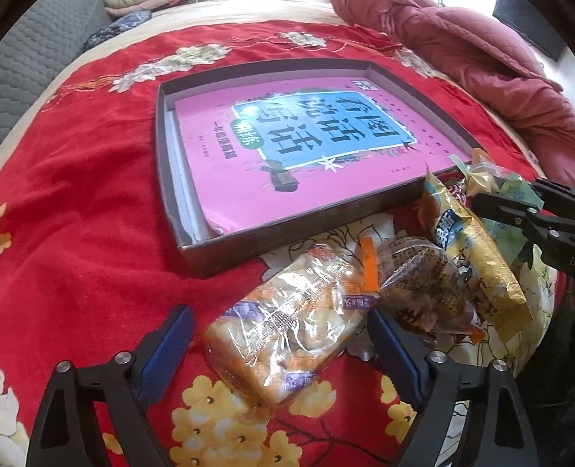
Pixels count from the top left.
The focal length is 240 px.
Give me the range from the camera to point column 111, row 280. 103 mm.
How far from point column 111, row 280 is point column 365, row 154? 208 mm.
Depth estimate for point column 342, row 133, please. 206 mm.
In the actual world, point column 342, row 133 is how far from point column 300, row 73? 138 mm.
how far away is point column 223, row 315 from point column 366, row 172 149 mm.
I want to know how far point column 289, row 363 is from the camera. 86 mm.
What is the distance between the camera and point column 300, row 73? 266 mm.
Which one is more in the foreground, point column 223, row 315 or point column 365, row 154? Point column 223, row 315.
